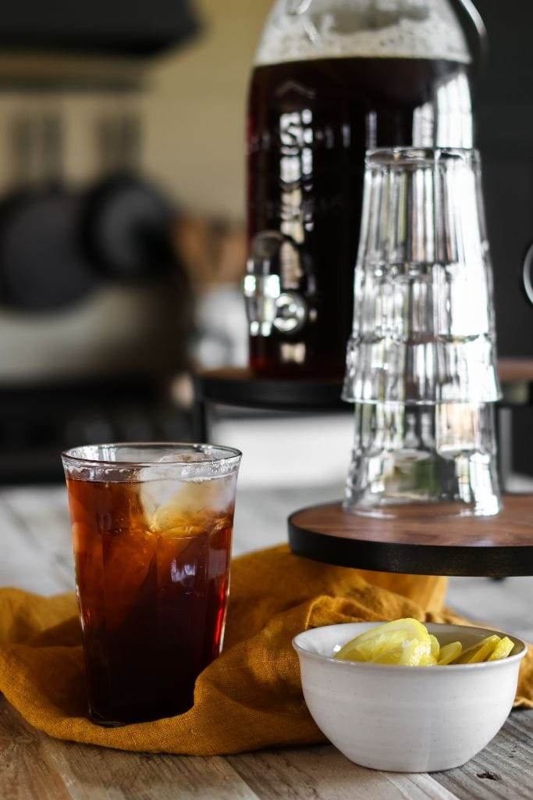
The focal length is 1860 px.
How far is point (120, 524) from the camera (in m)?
0.989
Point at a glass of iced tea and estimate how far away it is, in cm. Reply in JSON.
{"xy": [151, 571], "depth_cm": 98.7}
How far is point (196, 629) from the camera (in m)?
1.001
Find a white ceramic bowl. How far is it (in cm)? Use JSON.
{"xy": [406, 701], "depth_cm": 91.2}
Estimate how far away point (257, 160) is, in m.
1.212
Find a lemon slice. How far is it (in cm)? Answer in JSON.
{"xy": [387, 630], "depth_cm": 94.6}
